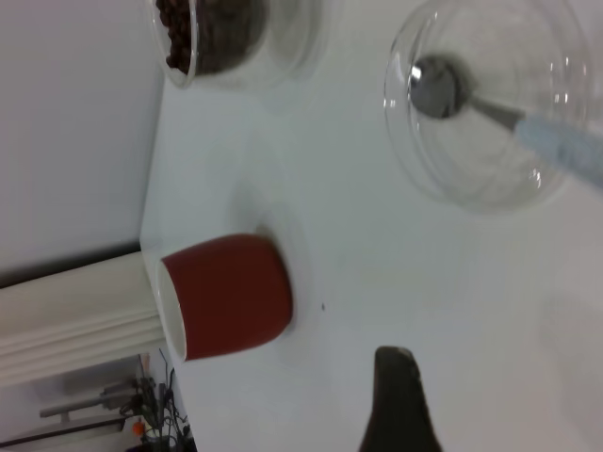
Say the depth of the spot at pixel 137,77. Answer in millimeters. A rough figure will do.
657 mm
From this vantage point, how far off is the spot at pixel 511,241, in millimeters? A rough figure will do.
232 mm
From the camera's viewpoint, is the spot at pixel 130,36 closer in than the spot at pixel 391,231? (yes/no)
No
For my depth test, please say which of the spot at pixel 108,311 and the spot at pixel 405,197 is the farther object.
The spot at pixel 108,311
